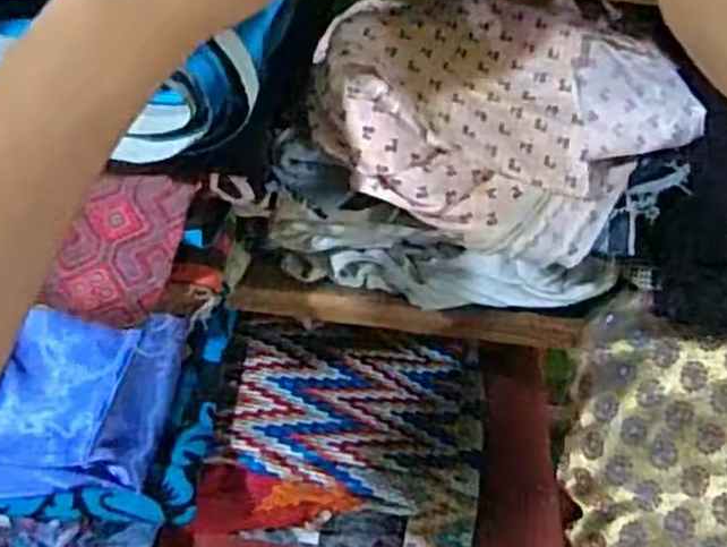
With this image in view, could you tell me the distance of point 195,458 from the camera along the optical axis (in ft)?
1.780

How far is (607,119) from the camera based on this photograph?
409 mm

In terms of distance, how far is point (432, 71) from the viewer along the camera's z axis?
410 millimetres

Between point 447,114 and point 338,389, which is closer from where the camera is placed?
point 447,114

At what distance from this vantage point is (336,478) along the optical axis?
22.48 inches

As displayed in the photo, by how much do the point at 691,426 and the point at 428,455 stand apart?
212 millimetres

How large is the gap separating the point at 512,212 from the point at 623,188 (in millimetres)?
65

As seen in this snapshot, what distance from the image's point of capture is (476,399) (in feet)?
2.112

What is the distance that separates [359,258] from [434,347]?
6.47 inches

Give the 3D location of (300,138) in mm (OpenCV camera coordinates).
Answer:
(-31, -67, 411)

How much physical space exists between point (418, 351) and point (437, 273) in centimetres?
15.7

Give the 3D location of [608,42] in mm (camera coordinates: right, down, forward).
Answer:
(130, -123, 431)

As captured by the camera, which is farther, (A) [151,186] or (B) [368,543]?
(B) [368,543]

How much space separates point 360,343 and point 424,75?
277 millimetres

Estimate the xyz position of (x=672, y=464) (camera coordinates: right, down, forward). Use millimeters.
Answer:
(163, 101, 434)

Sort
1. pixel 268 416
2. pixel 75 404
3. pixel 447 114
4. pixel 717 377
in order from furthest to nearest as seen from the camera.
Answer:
pixel 268 416 → pixel 75 404 → pixel 717 377 → pixel 447 114

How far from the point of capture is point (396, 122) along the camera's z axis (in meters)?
0.383

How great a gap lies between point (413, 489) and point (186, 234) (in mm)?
276

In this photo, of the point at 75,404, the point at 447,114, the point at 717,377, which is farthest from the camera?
the point at 75,404

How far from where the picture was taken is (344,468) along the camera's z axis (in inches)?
22.56

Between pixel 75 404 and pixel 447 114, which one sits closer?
pixel 447 114

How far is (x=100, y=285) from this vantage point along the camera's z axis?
430 millimetres

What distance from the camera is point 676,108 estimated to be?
40.6 cm
